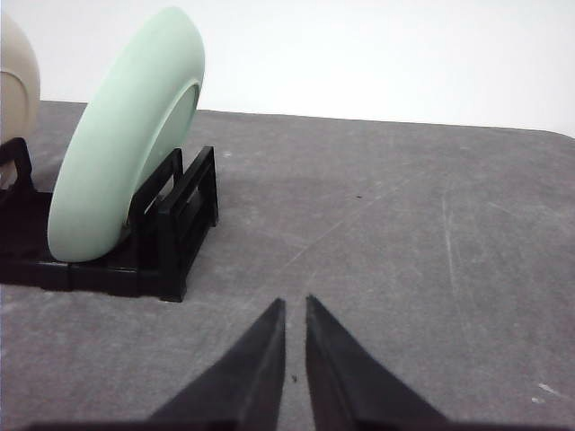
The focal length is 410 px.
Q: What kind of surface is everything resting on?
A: A dark grey, scuffed flat surface
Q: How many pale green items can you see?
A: There is one pale green item.
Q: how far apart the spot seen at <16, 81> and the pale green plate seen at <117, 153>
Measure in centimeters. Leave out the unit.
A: 17.2
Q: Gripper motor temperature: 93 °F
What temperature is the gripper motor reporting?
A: 93 °F
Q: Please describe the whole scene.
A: A black rack stands on the left side of a worn grey surface, holding a pale green plate and a cream-coloured one that is partly cut off by the edge of the photo. The rest of the surface is mostly empty, with a plain white background behind it. Two dark, blurry gripper fingers reach in from the bottom.
